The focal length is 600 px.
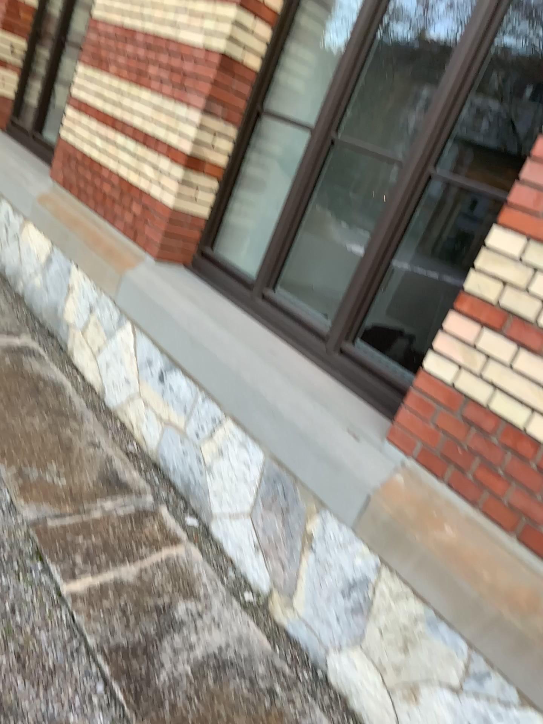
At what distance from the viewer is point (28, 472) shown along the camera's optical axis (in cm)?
252

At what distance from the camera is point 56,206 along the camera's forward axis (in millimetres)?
4059

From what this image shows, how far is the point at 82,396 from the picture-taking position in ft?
10.8

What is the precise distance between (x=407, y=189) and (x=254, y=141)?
125 cm

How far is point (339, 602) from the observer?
2.09 m

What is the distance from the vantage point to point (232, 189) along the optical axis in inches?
132

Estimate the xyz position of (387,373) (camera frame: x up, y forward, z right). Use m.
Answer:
(-0.08, 2.49, 0.48)

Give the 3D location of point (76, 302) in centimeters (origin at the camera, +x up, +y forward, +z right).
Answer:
(31, 365, -118)

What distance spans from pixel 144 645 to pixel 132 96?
2.89 m

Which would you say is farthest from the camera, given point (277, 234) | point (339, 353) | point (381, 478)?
point (277, 234)

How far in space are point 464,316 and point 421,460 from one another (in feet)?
1.64

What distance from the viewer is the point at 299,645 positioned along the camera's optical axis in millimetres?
2182

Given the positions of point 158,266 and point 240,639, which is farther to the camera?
point 158,266

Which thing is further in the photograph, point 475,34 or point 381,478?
point 475,34

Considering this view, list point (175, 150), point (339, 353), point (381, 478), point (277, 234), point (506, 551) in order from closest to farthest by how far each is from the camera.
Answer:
point (506, 551) < point (381, 478) < point (339, 353) < point (277, 234) < point (175, 150)

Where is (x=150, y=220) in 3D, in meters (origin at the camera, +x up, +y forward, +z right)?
(0.73, 3.28, -0.66)

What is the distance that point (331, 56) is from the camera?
131 inches

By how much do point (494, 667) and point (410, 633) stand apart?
0.28 metres

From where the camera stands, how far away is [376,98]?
4.61m

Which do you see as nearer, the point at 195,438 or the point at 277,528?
the point at 277,528

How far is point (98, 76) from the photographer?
3805 mm

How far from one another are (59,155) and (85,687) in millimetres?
3503

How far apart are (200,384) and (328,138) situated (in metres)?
1.25
